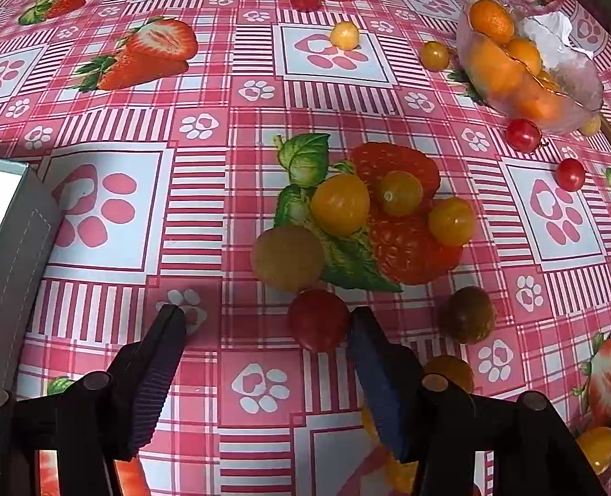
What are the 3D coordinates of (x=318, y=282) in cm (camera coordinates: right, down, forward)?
(0.5, 1.3, 13.6)

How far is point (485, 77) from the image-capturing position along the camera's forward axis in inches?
7.20

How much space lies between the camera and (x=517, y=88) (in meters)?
0.168

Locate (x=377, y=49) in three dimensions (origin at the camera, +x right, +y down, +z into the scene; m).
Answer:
(0.054, -0.137, 0.216)

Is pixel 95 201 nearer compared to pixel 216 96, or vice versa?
pixel 95 201

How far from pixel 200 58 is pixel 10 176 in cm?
13.5

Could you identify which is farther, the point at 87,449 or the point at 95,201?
the point at 95,201

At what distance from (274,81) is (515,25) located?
0.686 feet

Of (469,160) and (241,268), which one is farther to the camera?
(469,160)

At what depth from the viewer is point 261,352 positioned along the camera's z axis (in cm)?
12.2

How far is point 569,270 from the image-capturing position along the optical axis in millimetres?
157

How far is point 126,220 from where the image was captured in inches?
5.35

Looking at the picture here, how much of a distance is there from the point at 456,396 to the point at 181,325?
0.285ft

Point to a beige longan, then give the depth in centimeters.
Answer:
[287, 258], 12.1 centimeters

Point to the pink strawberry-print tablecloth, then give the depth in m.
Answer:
[206,151], 0.157 m

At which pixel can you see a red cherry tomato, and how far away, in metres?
[319,319], 0.114 metres

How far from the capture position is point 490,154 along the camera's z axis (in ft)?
0.601

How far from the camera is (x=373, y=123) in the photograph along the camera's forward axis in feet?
0.588

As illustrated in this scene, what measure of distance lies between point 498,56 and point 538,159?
71 mm

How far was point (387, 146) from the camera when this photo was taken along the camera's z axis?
0.173 metres
